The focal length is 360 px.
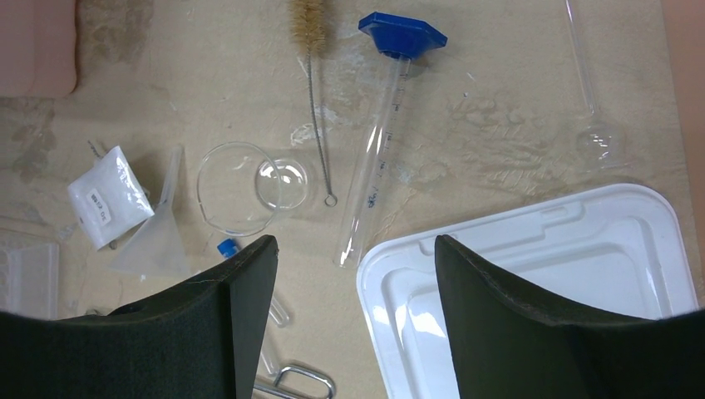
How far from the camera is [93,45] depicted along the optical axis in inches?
11.87

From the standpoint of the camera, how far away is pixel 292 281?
29.2 cm

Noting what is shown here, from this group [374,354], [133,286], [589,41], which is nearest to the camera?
[589,41]

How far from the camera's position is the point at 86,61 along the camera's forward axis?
30.5cm

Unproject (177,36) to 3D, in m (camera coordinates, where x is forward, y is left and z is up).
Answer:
(0.287, 0.146, 0.136)

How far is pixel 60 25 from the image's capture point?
27.9cm

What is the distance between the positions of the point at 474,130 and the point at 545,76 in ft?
0.191

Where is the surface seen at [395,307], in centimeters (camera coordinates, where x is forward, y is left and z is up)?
(26.9, -2.7, -7.6)

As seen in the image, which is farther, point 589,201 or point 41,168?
point 41,168

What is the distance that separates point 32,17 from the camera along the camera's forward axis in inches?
9.55

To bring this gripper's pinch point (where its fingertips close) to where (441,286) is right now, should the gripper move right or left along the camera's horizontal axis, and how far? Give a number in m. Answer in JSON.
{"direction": "right", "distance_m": 0.033}

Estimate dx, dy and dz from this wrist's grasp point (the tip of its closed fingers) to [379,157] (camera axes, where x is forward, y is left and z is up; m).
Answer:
(0.117, -0.017, 0.051)

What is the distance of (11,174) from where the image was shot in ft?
1.084

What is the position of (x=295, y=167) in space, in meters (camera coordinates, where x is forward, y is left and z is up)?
(0.281, 0.050, 0.030)

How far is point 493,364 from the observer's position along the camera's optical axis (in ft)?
0.281

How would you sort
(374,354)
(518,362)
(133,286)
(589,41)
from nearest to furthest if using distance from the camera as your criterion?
(518,362) → (589,41) → (374,354) → (133,286)

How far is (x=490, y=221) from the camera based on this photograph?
0.826ft

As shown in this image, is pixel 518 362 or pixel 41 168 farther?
pixel 41 168

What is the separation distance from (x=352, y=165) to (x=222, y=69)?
0.130 meters

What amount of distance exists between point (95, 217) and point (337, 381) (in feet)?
0.809

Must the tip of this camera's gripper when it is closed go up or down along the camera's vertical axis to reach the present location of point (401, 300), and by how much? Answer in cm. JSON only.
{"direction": "down", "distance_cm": 5.5}

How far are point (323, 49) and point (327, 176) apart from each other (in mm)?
95

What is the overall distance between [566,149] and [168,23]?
1.042 ft

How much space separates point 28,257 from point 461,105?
0.403 meters

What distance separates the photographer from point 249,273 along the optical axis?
0.366 feet

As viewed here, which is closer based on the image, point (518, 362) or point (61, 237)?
point (518, 362)

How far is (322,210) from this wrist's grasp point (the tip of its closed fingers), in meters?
0.134
